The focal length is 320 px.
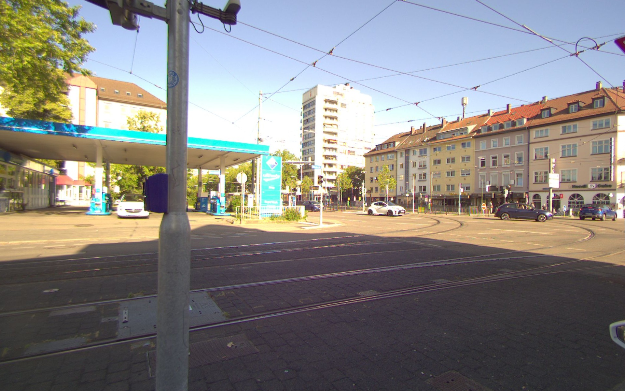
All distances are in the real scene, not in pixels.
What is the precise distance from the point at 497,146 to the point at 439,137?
1315cm

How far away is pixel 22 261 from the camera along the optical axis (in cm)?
661

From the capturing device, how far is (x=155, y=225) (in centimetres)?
1500

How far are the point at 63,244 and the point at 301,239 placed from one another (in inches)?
277

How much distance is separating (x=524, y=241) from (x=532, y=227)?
22.4ft

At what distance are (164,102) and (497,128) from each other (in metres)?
67.5

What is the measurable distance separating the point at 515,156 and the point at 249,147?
2072 inches

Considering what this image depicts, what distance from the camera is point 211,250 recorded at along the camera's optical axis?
8031 mm

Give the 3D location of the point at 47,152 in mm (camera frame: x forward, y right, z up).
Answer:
(27206, -22697, 3692)

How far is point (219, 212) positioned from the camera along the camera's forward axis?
25.1m

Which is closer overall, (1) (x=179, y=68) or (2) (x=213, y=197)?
(1) (x=179, y=68)

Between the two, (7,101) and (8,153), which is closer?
(8,153)

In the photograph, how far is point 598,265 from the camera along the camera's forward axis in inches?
280

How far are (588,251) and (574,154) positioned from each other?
170ft

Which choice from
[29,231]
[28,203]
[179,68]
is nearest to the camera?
[179,68]

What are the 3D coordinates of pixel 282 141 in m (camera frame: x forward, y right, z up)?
(33.15, -3.37, 5.63)

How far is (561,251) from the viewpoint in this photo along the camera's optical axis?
8.88 meters

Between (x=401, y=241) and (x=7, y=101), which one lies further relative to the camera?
(x=7, y=101)

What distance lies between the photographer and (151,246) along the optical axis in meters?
8.86

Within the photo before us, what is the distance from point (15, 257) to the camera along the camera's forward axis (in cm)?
678

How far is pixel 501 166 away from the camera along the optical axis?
58.6 meters

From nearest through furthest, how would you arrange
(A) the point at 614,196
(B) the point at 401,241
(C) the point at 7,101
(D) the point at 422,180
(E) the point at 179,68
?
(E) the point at 179,68
(B) the point at 401,241
(C) the point at 7,101
(A) the point at 614,196
(D) the point at 422,180

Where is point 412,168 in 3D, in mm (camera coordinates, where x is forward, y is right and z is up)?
(76885, 23364, 6732)
